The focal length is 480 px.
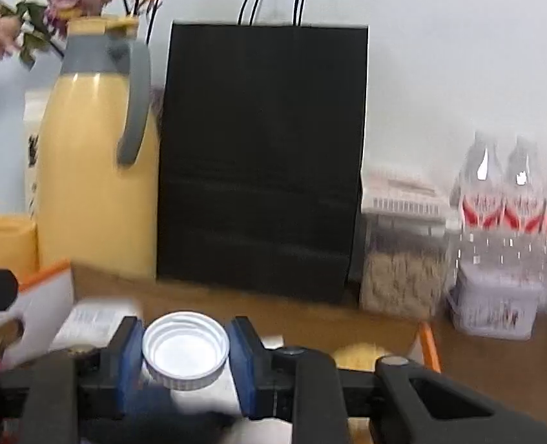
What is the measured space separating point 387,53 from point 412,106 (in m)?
0.079

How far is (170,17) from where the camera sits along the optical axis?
2.168 feet

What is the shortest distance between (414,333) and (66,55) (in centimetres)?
44.3

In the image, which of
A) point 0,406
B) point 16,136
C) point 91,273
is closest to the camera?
point 0,406

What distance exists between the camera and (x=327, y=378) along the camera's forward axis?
0.290 feet

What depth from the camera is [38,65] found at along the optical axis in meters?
0.727

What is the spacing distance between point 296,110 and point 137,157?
0.632 ft

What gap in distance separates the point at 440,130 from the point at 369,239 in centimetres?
19.7

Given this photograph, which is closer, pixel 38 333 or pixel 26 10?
pixel 38 333

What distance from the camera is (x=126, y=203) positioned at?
0.482 m

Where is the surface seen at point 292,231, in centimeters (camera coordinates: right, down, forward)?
(2.3, 1.1, 57.4)

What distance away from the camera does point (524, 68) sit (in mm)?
573

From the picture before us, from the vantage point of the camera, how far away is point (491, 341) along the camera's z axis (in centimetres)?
50.7

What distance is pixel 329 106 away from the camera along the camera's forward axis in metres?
0.533

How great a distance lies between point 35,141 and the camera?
55.3 centimetres

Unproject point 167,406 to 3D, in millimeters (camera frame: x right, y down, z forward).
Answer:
(-51, 94, 226)

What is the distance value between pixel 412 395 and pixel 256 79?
0.518 metres

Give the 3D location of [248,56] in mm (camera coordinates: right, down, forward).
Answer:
(-25, -198, 555)

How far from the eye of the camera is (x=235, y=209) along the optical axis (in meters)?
0.588

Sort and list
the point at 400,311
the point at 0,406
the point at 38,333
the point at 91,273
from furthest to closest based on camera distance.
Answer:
1. the point at 400,311
2. the point at 91,273
3. the point at 38,333
4. the point at 0,406

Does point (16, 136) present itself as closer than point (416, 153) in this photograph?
No

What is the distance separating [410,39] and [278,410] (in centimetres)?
60.9

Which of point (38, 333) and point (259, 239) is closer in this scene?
point (38, 333)
